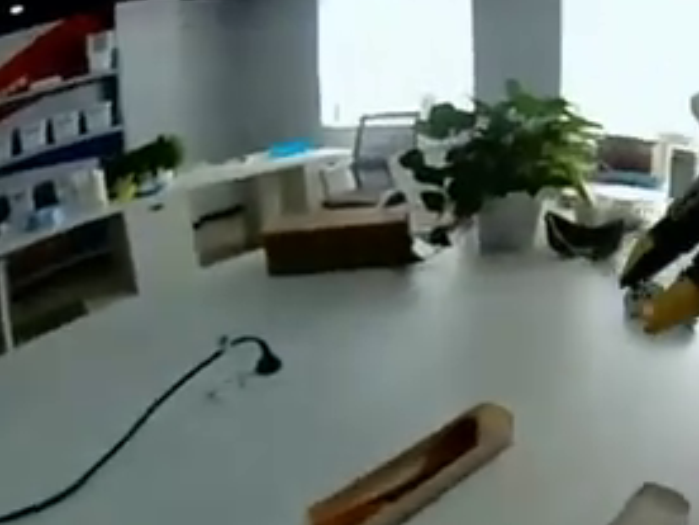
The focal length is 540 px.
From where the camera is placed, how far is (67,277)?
445.5 cm

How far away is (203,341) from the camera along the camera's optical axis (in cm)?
87.3

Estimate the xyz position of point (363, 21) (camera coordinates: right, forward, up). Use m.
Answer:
(-0.002, 4.159, 1.992)

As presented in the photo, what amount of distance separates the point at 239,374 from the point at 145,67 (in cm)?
536.3

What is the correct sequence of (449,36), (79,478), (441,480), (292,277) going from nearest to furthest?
(441,480) < (79,478) < (292,277) < (449,36)

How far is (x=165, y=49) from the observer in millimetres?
5232

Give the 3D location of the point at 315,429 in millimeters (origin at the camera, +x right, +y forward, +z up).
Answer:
(-43, 585, -184)

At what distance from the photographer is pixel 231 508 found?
47.7 cm

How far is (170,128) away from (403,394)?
17.780 feet

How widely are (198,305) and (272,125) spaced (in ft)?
15.74

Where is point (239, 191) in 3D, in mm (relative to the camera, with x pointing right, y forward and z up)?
(-979, 4626, 631)

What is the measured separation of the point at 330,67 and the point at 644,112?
116.58 inches

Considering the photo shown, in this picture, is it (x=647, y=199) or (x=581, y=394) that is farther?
(x=647, y=199)

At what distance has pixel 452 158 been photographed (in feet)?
3.76

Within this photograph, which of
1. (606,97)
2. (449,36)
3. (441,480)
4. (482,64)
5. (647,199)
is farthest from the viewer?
(449,36)

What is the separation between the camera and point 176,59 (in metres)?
5.33

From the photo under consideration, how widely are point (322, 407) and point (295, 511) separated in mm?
177

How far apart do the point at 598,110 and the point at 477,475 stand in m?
2.65

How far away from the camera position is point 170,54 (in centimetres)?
527.7

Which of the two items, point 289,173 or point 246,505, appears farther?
point 289,173

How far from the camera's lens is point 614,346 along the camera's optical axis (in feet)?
2.20

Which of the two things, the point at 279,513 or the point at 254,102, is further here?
the point at 254,102

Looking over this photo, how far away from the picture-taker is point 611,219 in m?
1.12
